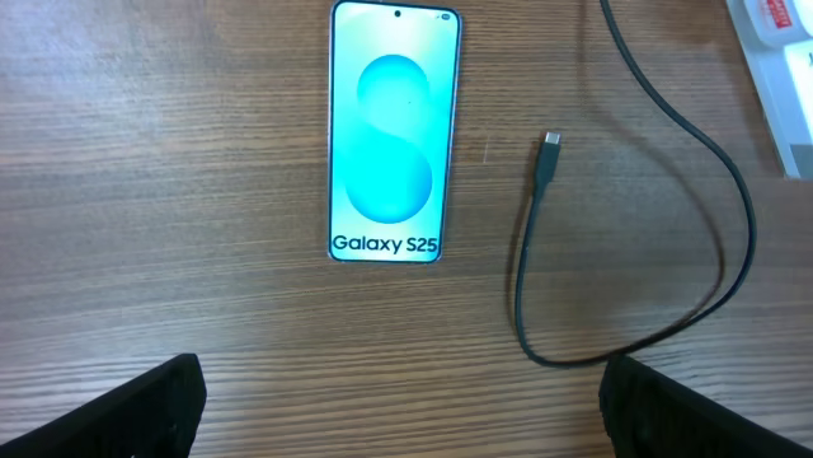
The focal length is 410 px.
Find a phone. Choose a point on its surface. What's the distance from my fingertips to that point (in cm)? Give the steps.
Where the fingertips would meet: pixel (403, 376), depth ≈ 9.5 cm
Phone: pixel (394, 40), depth ≈ 22.2 cm
Ahead = object depth − fingertip depth = 22.2 − 9.5 = 12.7 cm
Right of the fingertips ≈ -0.6 cm
Down from the fingertips ≈ -13.7 cm
Distance = √(ahead² + right² + down²) = √(12.7² + (-0.6)² + (-13.7)²) = 18.7 cm
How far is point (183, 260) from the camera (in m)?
0.25
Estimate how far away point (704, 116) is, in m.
0.26
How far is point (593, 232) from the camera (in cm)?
27.7
